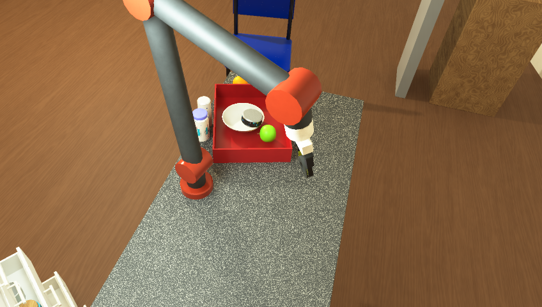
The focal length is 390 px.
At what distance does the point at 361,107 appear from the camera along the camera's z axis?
1782 mm

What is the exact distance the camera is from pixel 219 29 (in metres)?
0.859

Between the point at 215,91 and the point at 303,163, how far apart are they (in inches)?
31.62

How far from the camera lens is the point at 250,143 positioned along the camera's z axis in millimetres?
1575

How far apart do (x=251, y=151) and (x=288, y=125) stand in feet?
2.104

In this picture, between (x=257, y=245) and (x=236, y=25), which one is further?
(x=236, y=25)

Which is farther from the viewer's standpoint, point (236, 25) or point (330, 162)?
point (236, 25)

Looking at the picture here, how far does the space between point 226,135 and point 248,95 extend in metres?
0.267

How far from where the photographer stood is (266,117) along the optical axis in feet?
5.541

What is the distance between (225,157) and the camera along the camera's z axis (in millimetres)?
1478

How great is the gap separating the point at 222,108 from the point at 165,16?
32.74 inches

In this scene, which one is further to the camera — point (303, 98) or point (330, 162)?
point (330, 162)

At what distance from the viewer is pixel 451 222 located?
2.366m

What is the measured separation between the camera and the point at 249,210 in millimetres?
1359

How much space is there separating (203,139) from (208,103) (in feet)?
0.482

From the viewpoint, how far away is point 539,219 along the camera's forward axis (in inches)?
95.45

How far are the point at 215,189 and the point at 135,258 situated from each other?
0.357 metres

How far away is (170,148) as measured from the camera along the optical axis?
2.636m

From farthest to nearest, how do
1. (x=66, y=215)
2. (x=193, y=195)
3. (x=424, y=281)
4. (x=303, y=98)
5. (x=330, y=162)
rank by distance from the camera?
(x=66, y=215), (x=424, y=281), (x=330, y=162), (x=193, y=195), (x=303, y=98)

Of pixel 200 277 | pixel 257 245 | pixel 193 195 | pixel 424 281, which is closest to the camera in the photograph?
pixel 200 277

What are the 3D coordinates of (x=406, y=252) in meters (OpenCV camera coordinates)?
(0.772, 0.565, 2.205)

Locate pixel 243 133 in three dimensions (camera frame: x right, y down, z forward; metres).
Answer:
(-0.113, -0.084, 1.613)

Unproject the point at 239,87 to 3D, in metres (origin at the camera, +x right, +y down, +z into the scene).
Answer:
(-0.141, -0.292, 1.730)
